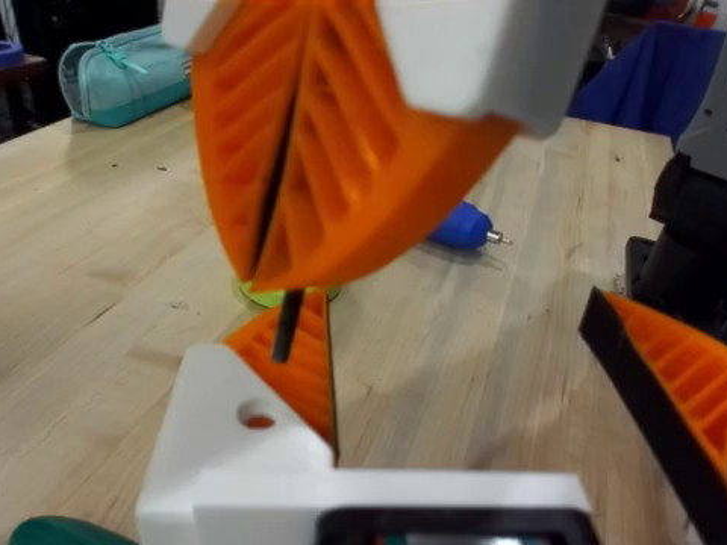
Distance of the spot at pixel column 283, row 492 relative to the spot at pixel column 241, row 297?
1) 37 cm 2) 20 cm
Answer:
1) 37 cm
Give the depth of the spot at pixel column 283, row 492 relative to the camera.
1) 7 cm 2) 13 cm 3) 23 cm 4) 4 cm
Answer:
1) 7 cm
Could you work out the distance between the spot at pixel column 359, row 121 and the spot at pixel column 605, row 171?
1) 38 cm 2) 20 cm 3) 72 cm
Answer:
3) 72 cm
need distance the spot at pixel column 549, row 67 to the spot at pixel column 717, row 156
1) 58 cm 2) 39 cm
Answer:
2) 39 cm
How far does the spot at pixel column 359, row 121 lie from the point of view of this shot?
1) 5 cm 2) 8 cm 3) 14 cm
Answer:
2) 8 cm
The spot at pixel column 717, row 156 — depth?
1) 39 cm 2) 18 cm
Answer:
1) 39 cm
Estimate the distance between the camera and the spot at pixel column 605, row 171.
1) 72 cm 2) 20 cm 3) 10 cm 4) 38 cm
Answer:
1) 72 cm
Measured from the camera, is the spot at pixel column 241, row 297 farther than the spot at pixel column 549, row 67?
1) No 2) Yes
Answer:
2) Yes
